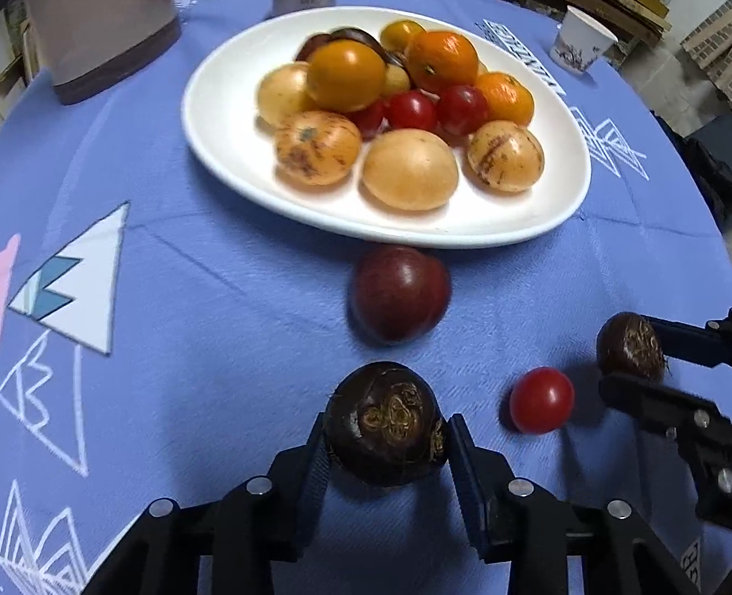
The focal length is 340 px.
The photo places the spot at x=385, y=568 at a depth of 11 centimeters.
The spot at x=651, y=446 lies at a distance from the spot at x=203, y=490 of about 25 centimeters.
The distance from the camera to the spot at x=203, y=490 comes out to 11 centimeters.
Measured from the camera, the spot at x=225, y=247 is 16 centimeters away.
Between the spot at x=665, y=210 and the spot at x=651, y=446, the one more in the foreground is the spot at x=651, y=446.
